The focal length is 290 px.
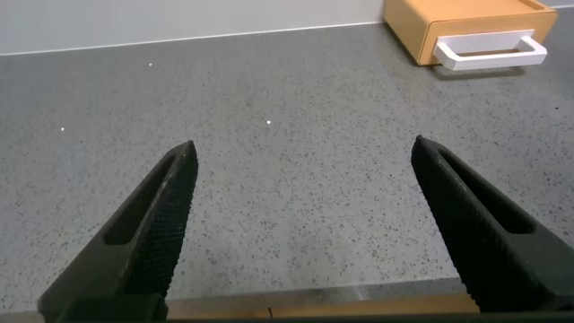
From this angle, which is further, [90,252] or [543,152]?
[543,152]

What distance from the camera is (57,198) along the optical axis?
0.34 m

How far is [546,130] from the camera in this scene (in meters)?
0.37

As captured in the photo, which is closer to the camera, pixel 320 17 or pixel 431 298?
pixel 431 298

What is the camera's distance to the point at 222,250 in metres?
0.28

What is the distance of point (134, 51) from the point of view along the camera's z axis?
61.6 centimetres

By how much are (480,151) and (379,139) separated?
0.12m

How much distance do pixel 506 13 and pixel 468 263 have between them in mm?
528

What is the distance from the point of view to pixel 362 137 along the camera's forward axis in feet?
1.26

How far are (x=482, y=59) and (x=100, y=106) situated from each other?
60.2 centimetres

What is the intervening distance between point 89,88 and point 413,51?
0.58 metres

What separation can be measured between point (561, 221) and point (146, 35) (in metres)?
0.75

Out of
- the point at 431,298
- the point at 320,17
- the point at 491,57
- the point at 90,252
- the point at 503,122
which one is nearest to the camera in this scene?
the point at 90,252

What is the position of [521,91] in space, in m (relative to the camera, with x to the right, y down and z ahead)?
(0.362, -0.103, 0.432)

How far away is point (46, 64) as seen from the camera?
1.970 feet

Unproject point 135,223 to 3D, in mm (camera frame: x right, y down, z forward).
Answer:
(-41, 18, 80)

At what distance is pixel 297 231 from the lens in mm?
292

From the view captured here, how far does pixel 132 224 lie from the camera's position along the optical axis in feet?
0.26

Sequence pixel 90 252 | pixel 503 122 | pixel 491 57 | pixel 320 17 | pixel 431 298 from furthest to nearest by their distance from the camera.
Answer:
pixel 320 17 → pixel 491 57 → pixel 503 122 → pixel 431 298 → pixel 90 252

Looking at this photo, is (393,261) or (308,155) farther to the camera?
(308,155)

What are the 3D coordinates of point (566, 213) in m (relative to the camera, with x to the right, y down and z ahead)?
(0.286, 0.053, 0.288)

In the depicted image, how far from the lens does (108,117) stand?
17.71 inches

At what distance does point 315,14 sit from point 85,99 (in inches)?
18.78
